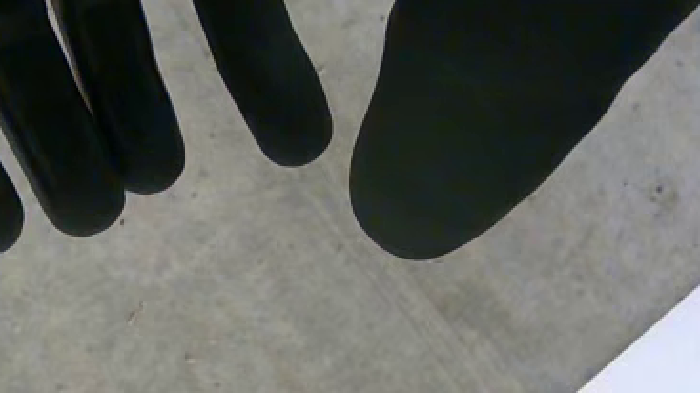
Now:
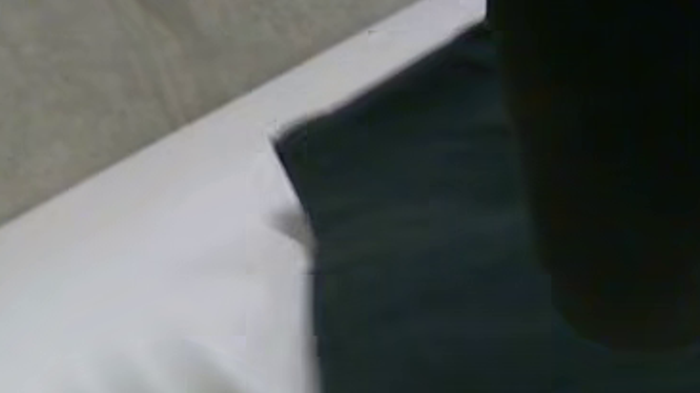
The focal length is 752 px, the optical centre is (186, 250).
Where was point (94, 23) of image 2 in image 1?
[392, 348]
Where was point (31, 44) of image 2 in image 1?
[327, 388]
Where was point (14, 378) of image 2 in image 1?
out of view
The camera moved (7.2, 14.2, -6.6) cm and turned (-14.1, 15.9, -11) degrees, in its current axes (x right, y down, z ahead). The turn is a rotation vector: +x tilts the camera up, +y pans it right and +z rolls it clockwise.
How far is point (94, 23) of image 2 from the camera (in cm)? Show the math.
Same point in image 1: (392, 348)
Lens distortion: small
Without the rotation = (392, 348) rotated by (14.1, -15.9, 11) degrees = (174, 178)
Disparity in y = 178 - 23 = 155 px
Pixels from centre = 178 - 250 = -72 px
Depth = (focal length * move down - pixels from centre * move ahead) / disparity = (752 * 14.2 - (-72) * (-6.6)) / 155 = (10678.4 - 475.2) / 155 = 10203.2 / 155 = 65.8 cm
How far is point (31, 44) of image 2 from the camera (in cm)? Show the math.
Same point in image 1: (327, 388)
Lens distortion: small
Without the rotation = (327, 388) rotated by (14.1, -15.9, 11) degrees = (106, 205)
Disparity in y = 205 - 44 = 161 px
Pixels from centre = 205 - 250 = -45 px
Depth = (focal length * move down - pixels from centre * move ahead) / disparity = (752 * 14.2 - (-45) * (-6.6)) / 161 = (10678.4 - 297) / 161 = 10381.4 / 161 = 64.5 cm
